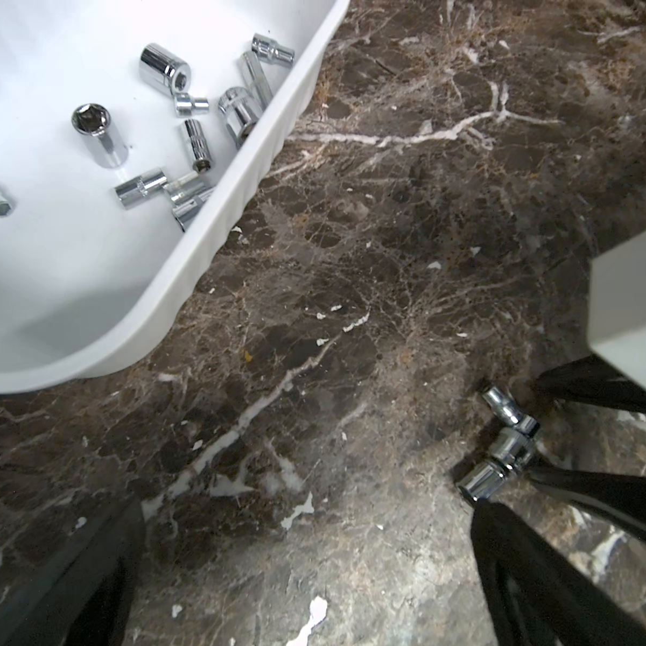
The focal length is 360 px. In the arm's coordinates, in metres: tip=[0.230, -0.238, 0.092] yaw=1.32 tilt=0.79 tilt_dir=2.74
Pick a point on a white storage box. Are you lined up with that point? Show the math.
White storage box: pixel (33, 299)
Spot straight below the gripper: (288, 481)
Error right in the image ≈ -0.123 m
Error up in the image ≈ 0.078 m
Image right, in the arm's axes = (cos(yaw), sin(yaw)) = (cos(1.32), sin(1.32)) = (0.248, 0.969)
Image up, in the arm's axes = (-sin(yaw), cos(yaw)) = (-0.969, 0.248)
Move = error right · image right + error up · image up = -0.123 · (0.248, 0.969) + 0.078 · (-0.969, 0.248) = (-0.106, -0.100) m
Goal = tip + move = (0.230, -0.238) + (-0.106, -0.100) = (0.124, -0.338) m
Distance to move = √((-0.106)² + (-0.100)²) = 0.146 m
Lined up (within 0.02 m)? 0.146 ≥ 0.02, so no
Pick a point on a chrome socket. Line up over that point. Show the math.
Chrome socket: pixel (90, 119)
Spot straight below the gripper: (288, 481)
Error right in the image ≈ -0.101 m
Error up in the image ≈ 0.156 m
Image right, in the arm's axes = (cos(yaw), sin(yaw)) = (cos(1.32), sin(1.32)) = (0.248, 0.969)
Image up, in the arm's axes = (-sin(yaw), cos(yaw)) = (-0.969, 0.248)
Move = error right · image right + error up · image up = -0.101 · (0.248, 0.969) + 0.156 · (-0.969, 0.248) = (-0.176, -0.059) m
Goal = tip + move = (0.230, -0.238) + (-0.176, -0.059) = (0.054, -0.297) m
Distance to move = √((-0.176)² + (-0.059)²) = 0.186 m
Lined up before the move (within 0.02 m)? 0.186 ≥ 0.02, so no
